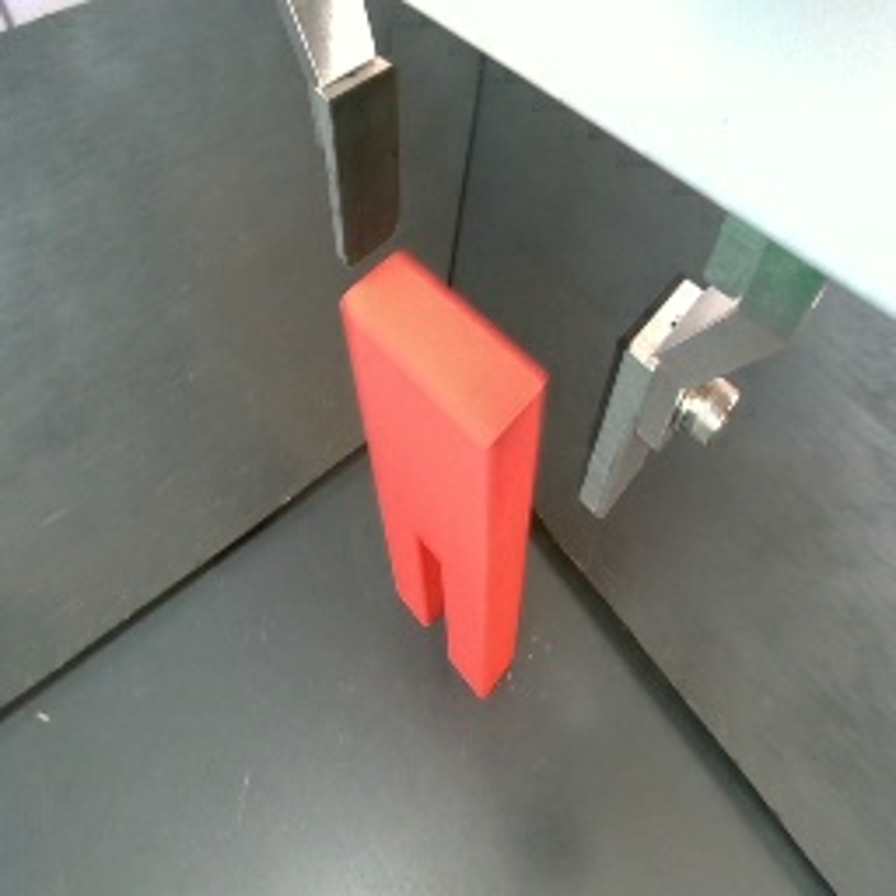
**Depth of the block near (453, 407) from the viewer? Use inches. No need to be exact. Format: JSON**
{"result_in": 6}

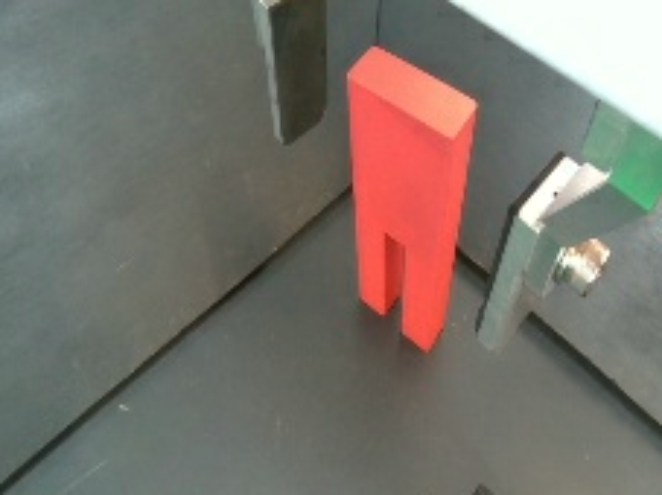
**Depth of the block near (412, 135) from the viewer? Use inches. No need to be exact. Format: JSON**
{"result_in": 9}

